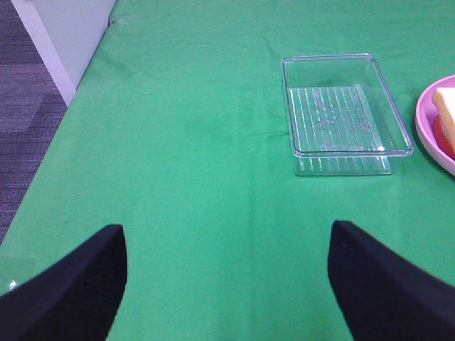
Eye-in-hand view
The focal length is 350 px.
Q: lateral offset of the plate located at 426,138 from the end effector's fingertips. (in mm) right 249 millimetres
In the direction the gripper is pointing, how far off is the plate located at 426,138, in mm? 305 millimetres
